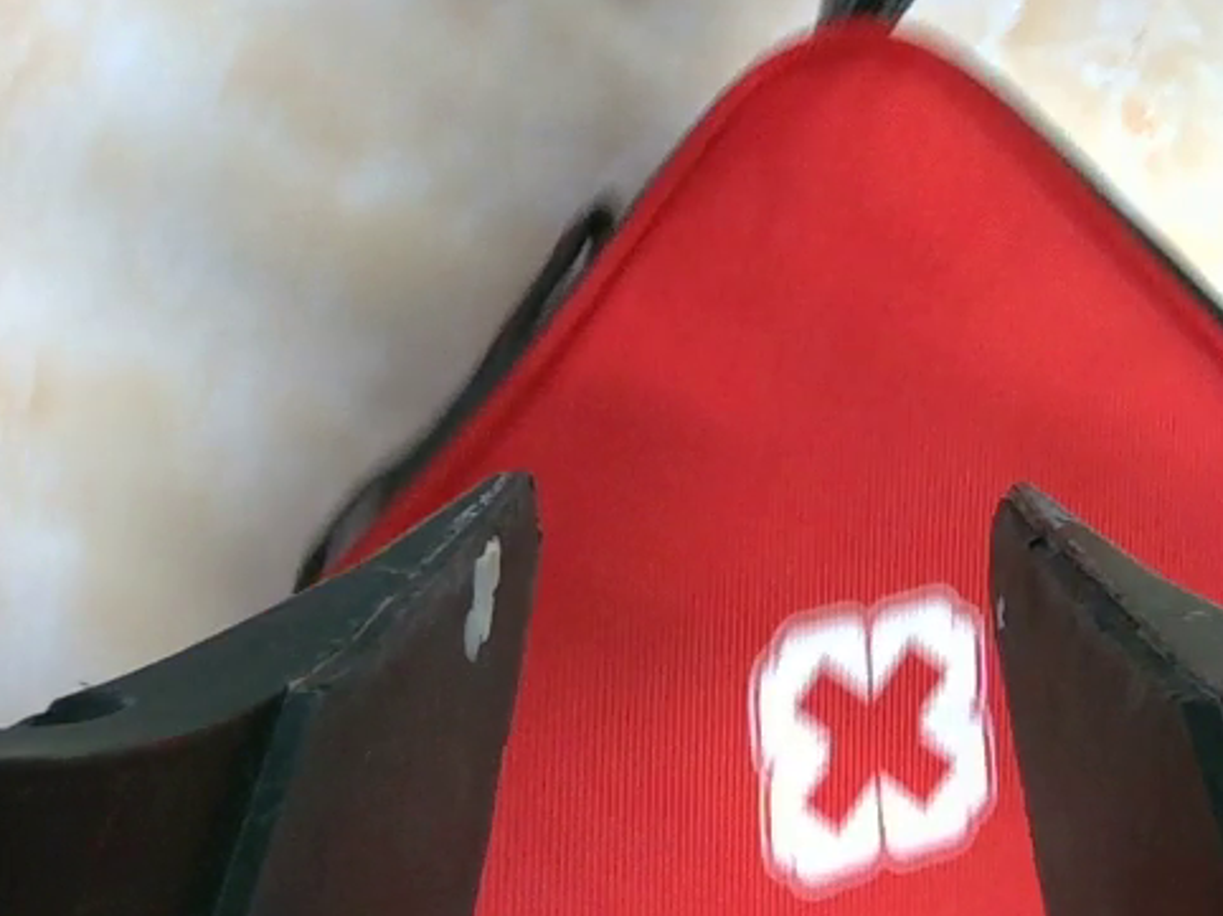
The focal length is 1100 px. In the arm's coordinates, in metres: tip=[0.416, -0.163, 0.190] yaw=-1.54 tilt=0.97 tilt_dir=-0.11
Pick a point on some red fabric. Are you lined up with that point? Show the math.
Red fabric: at (874, 333)
Where the gripper would land if lowered straight down: (677, 496)
Error right in the picture: about 0.042 m
Error up in the picture: about 0.036 m
Picture right, in the arm's axes = (cos(yaw), sin(yaw)) = (cos(-1.54), sin(-1.54)) = (0.031, -1.000)
Picture up, in the arm's axes = (-sin(yaw), cos(yaw)) = (1.000, 0.031)
Move = error right * picture right + error up * picture up = 0.042 * (0.031, -1.000) + 0.036 * (1.000, 0.031) = (0.037, -0.041) m
New position = tip + move = (0.416, -0.163) + (0.037, -0.041) = (0.453, -0.204) m
Length of the move = sqrt(0.037^2 + (-0.041)^2) = 0.055 m
Lined up (within 0.02 m)? 0.055 >= 0.02, so no
